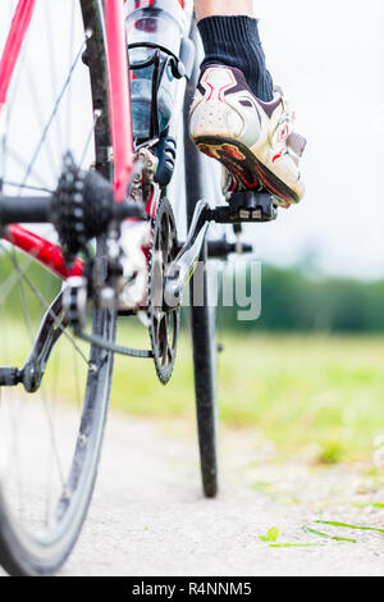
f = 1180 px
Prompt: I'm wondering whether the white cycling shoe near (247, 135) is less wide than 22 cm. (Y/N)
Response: Y.

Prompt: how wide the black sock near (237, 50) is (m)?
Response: Maybe 0.072 m.

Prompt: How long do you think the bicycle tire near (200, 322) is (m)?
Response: It's about 0.623 m long.

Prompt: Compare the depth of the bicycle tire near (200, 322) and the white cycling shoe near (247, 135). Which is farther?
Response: Farther: the bicycle tire

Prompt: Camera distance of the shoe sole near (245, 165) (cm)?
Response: Close to 131.3 cm.

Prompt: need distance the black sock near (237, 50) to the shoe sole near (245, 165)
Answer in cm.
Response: About 12.7 cm, straight-line.

